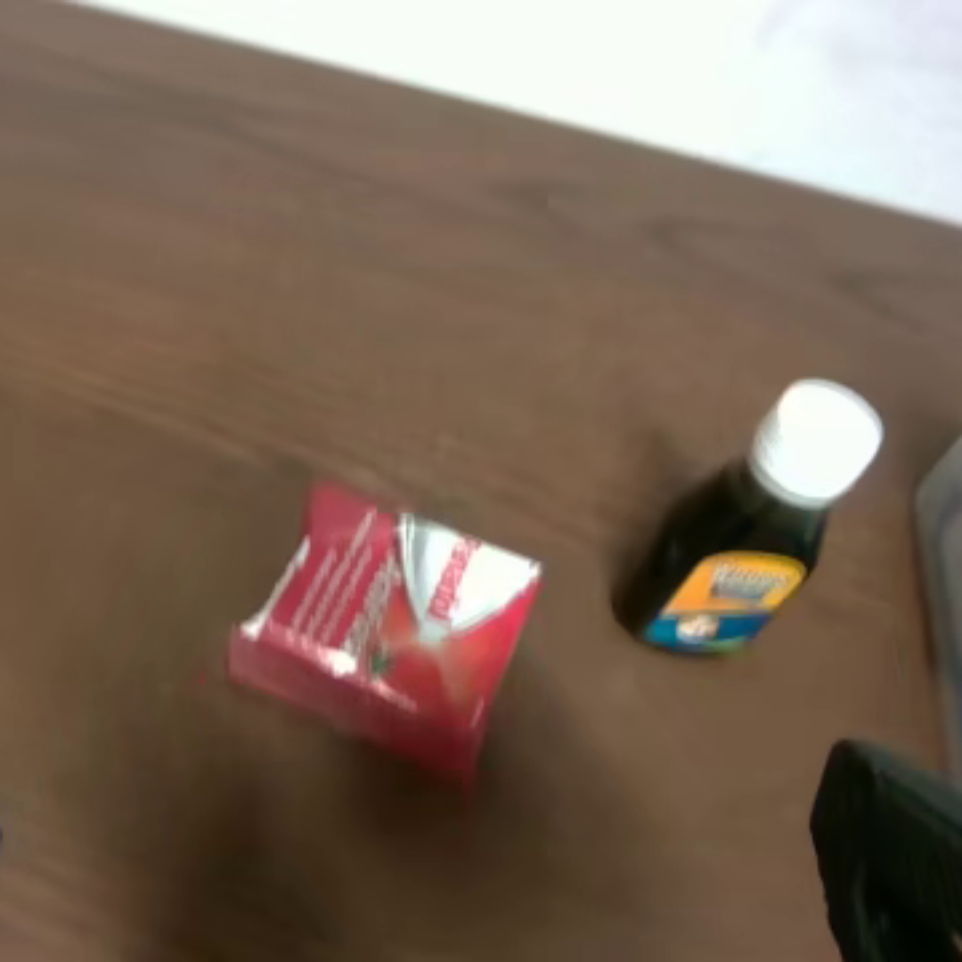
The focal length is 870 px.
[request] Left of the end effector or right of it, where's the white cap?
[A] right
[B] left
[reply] [A]
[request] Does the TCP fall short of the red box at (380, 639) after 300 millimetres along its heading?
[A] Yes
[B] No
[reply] [B]
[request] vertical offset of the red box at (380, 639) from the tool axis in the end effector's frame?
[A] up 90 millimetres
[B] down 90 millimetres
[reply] [B]
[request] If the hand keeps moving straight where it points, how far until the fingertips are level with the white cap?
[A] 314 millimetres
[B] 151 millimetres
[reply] [B]
